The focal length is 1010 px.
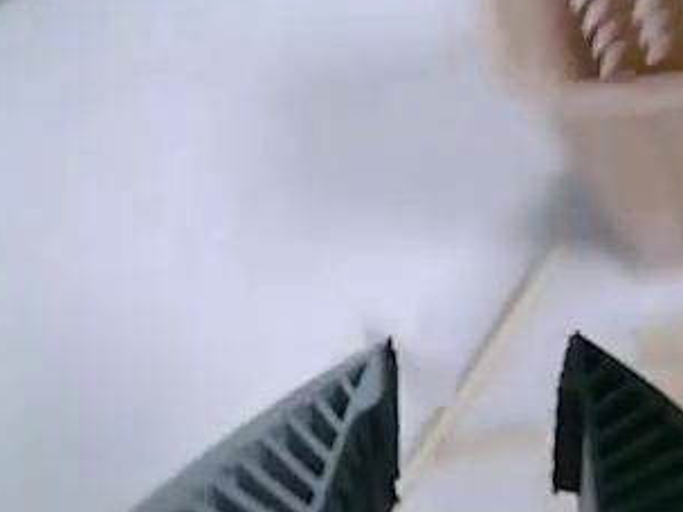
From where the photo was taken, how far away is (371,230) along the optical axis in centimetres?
37.7

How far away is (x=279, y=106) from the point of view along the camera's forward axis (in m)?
0.408

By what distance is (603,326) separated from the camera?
1.093ft

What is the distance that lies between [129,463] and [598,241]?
0.191m

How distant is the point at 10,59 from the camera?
0.473m

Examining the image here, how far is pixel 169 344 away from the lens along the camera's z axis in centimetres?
39.8

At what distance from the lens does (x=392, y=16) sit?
0.398m

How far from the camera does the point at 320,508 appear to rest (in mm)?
102

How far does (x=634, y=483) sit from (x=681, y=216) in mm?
192

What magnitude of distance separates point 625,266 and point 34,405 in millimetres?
234

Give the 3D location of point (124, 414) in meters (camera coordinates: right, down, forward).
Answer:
(-0.080, 0.059, 0.398)

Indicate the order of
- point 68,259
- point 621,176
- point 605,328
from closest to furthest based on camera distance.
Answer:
point 621,176 → point 605,328 → point 68,259

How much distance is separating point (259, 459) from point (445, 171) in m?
0.271

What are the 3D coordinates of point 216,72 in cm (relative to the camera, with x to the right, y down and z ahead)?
(-5.1, -7.6, 42.5)

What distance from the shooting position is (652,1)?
0.925ft

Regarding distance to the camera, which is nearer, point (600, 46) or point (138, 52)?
point (600, 46)

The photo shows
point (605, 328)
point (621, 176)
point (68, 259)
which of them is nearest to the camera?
point (621, 176)

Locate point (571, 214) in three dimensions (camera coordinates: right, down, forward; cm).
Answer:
(8.0, -1.4, 34.8)

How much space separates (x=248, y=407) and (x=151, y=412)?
1.58 inches

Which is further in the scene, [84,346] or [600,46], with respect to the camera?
[84,346]

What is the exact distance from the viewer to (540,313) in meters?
0.343

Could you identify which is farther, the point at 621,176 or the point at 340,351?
the point at 340,351

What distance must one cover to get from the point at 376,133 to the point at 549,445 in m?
0.134
